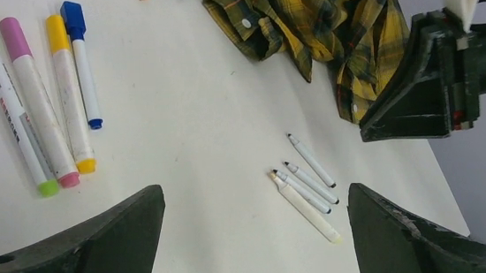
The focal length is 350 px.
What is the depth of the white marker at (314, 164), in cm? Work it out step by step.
True size ≈ 8.5 cm
Opposite edges: (288, 133), (333, 186)
Size in pixels = √((333 - 288)² + (186 - 133)²) = 70 px
Depth = focal length · true size / size in pixels = 350 · 8.5 / 70 = 42.5 cm
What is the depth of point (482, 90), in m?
0.290
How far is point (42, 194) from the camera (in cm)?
20.5
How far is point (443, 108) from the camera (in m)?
0.301
